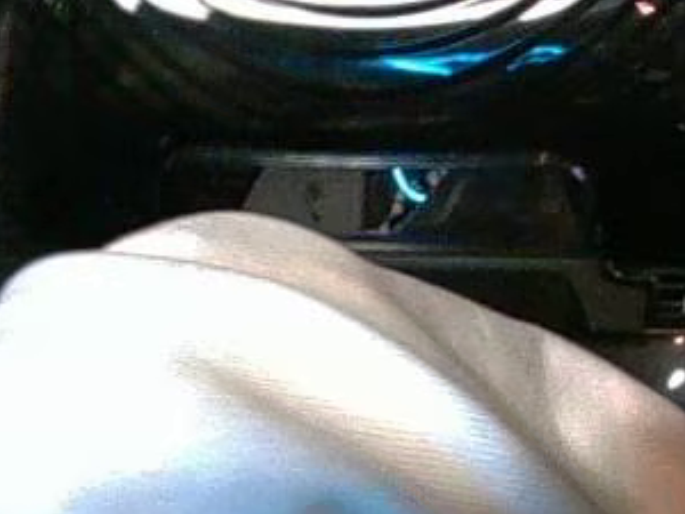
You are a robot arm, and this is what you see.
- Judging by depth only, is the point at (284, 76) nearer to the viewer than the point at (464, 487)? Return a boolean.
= false
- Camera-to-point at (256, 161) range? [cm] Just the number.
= 48.4
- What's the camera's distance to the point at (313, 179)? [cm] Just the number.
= 47.9
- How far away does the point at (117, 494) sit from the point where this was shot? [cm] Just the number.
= 8.1
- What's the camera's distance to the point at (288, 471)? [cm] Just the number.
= 7.9
